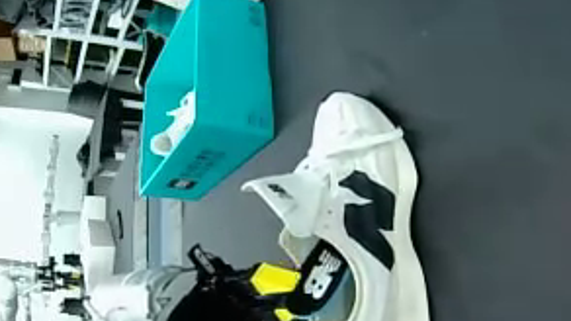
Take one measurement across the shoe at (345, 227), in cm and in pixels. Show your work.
True span ≈ 13.4 cm
Opposite edges: (284, 249), (411, 204)
Span in pixels = √((411 - 284)² + (249 - 204)²) = 135 px
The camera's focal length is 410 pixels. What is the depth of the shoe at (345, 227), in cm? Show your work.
Distance = focal length · true span / span in pixels = 410 · 13.4 / 135 = 40.7 cm
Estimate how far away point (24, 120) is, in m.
4.441
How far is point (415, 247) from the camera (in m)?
0.397
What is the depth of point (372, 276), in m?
0.358
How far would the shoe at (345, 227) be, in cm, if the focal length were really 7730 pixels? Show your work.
Distance = focal length · true span / span in pixels = 7730 · 13.4 / 135 = 767.3 cm
